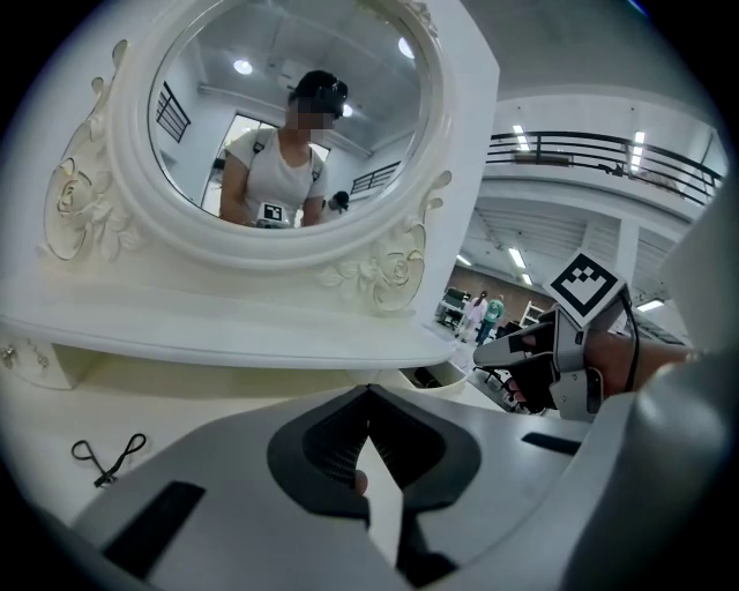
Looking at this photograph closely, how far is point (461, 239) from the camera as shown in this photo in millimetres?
467

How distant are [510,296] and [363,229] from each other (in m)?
5.340

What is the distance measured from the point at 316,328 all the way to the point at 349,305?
0.086 metres

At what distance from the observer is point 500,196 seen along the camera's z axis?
69.11 inches

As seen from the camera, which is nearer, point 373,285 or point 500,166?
point 373,285

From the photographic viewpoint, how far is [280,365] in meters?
0.140

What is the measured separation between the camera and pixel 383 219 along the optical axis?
0.832ft

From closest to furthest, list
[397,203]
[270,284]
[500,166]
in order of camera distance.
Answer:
[270,284] → [397,203] → [500,166]

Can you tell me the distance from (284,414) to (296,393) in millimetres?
180

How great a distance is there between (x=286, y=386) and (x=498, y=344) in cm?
28.0

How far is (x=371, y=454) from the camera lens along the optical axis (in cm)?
15.9

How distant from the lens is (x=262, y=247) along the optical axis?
185mm

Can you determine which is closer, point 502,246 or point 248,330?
point 248,330

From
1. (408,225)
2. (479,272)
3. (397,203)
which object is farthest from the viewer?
(479,272)

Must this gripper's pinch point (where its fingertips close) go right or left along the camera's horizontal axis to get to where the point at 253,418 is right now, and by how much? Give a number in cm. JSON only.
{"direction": "left", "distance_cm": 5.4}

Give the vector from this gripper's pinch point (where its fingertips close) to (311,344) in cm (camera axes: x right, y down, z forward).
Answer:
(-6.8, -0.4, 6.7)

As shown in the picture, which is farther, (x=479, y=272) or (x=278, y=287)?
(x=479, y=272)

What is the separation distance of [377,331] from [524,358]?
0.657 feet

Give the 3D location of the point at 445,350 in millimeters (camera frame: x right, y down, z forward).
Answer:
(138, 94, 293)

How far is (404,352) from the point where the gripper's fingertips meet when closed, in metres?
0.132

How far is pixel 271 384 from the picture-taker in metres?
0.206

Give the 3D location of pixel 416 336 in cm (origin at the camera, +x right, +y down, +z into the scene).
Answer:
(8.8, 7.1, 31.1)

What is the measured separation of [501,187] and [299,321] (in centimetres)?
280.8

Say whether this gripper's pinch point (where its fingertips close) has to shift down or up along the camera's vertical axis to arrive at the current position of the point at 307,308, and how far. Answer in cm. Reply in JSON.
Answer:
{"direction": "up", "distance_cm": 3.7}

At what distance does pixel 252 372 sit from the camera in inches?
8.31

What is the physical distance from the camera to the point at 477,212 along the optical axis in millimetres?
2681

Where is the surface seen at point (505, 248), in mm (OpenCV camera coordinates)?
(3086, -1116, 3275)
